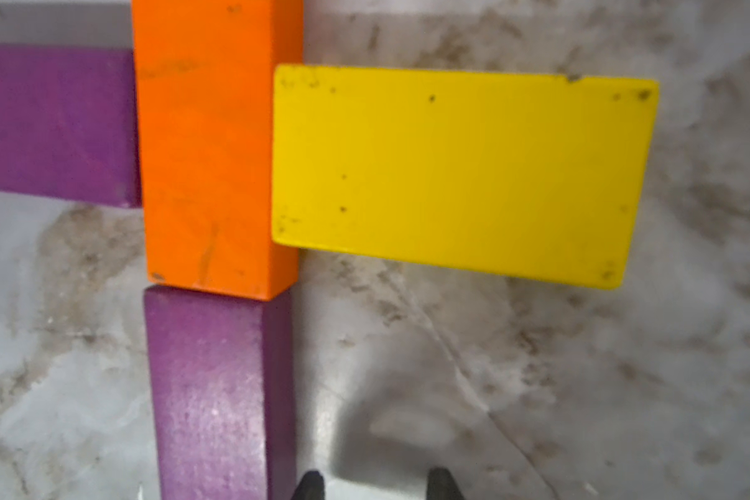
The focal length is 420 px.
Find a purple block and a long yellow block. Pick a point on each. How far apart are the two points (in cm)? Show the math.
Purple block: at (22, 115), depth ~ 8.7 cm
Long yellow block: at (482, 172), depth ~ 6.8 cm
Difference across the image ~ 9.2 cm
Depth difference = 8.7 - 6.8 = 1.9 cm
Total distance = sqrt(difference across the image**2 + depth difference**2) = sqrt(9.2**2 + 1.9**2) = 9.4 cm
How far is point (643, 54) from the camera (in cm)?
7.2
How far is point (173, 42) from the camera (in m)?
0.076
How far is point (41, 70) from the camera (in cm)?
8.4
